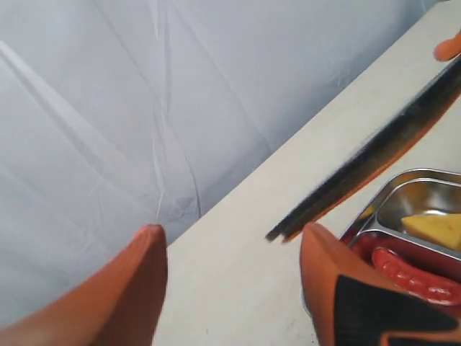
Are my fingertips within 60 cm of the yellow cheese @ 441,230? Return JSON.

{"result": true}

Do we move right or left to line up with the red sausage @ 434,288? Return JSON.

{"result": "right"}

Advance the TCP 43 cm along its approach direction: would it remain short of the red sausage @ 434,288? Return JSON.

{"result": false}

